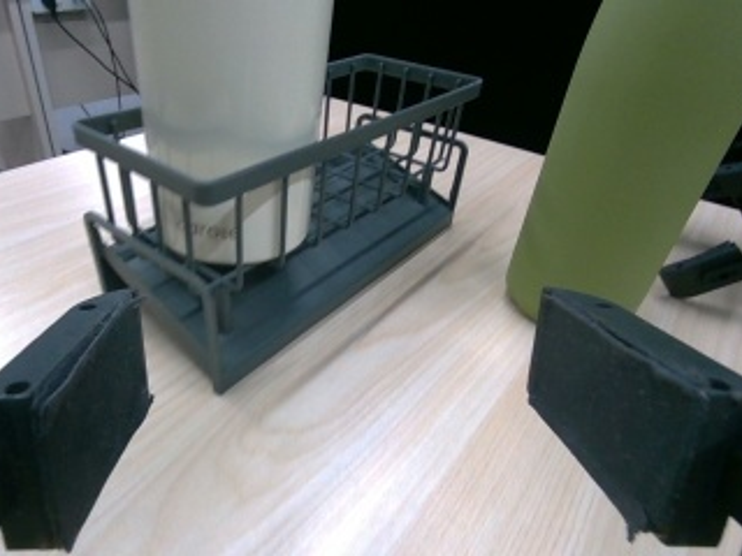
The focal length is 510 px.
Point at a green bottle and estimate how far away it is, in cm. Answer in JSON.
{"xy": [680, 56], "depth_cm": 19.1}
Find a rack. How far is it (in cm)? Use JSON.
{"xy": [235, 309], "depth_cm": 24.8}
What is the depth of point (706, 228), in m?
0.39
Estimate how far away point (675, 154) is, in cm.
20.9
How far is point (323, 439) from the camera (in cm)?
21.2
